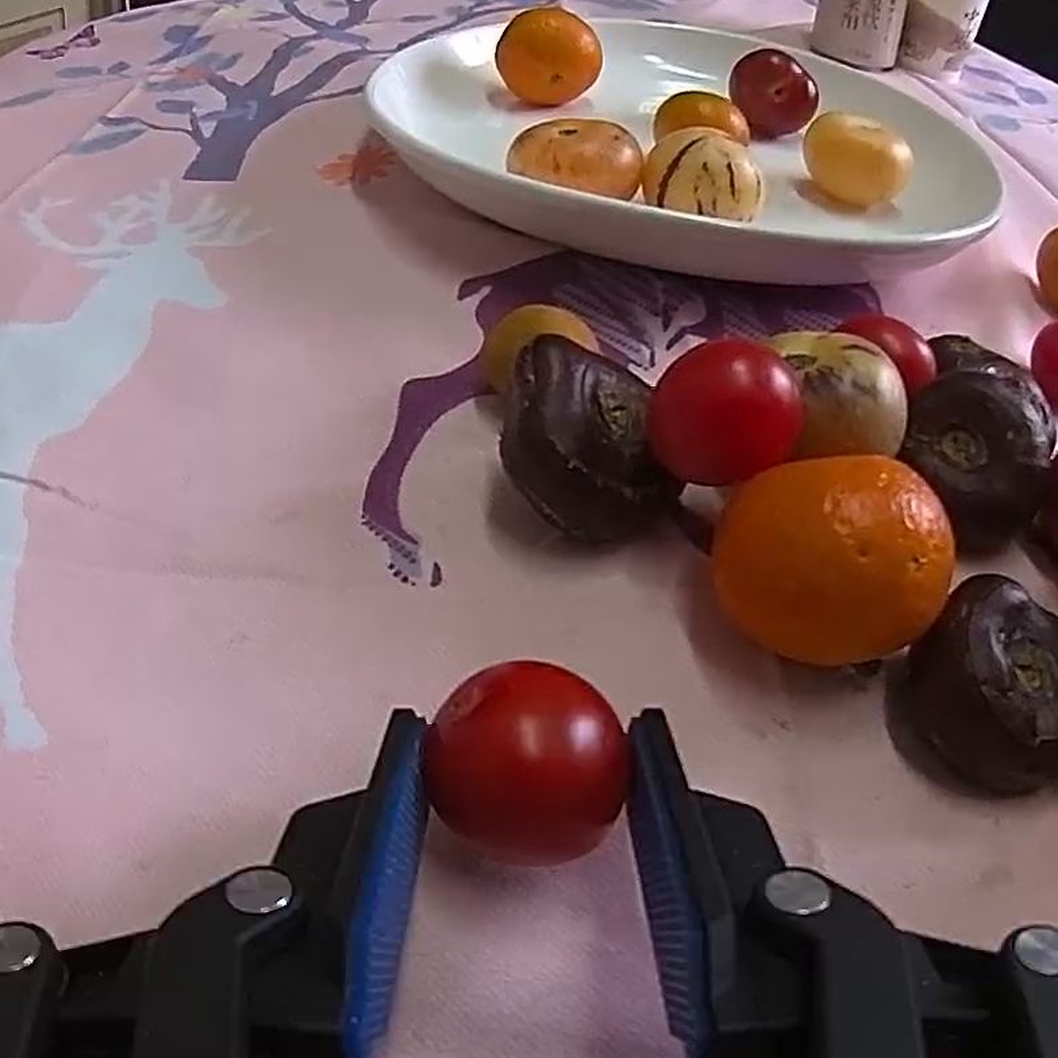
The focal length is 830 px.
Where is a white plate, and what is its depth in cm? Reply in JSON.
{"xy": [435, 96], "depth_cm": 31.6}
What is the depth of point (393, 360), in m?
0.218
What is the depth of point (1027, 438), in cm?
16.7
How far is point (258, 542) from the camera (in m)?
0.170
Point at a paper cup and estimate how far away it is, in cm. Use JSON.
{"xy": [945, 11], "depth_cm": 45.4}
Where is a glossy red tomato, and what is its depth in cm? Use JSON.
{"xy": [524, 754], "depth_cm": 10.3}
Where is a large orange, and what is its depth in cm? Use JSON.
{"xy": [833, 560], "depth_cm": 13.1}
